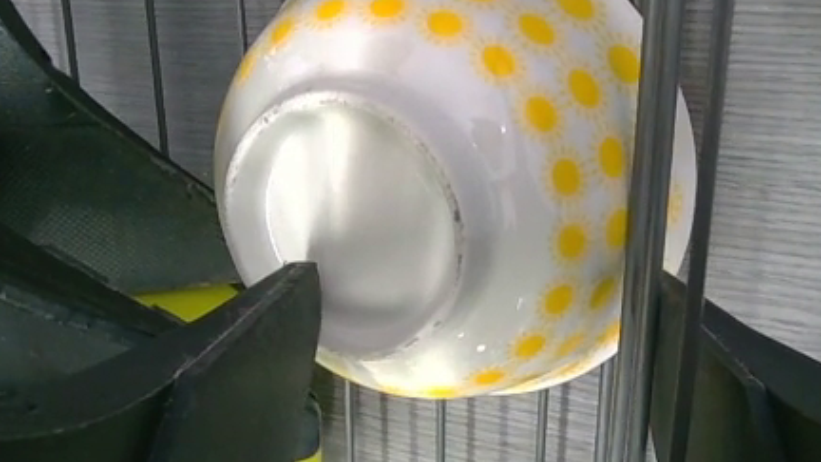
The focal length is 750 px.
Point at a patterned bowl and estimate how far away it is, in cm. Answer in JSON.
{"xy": [422, 141], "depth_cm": 12.9}
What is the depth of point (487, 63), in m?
0.135
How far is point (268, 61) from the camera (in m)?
0.150
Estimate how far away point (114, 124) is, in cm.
18.8
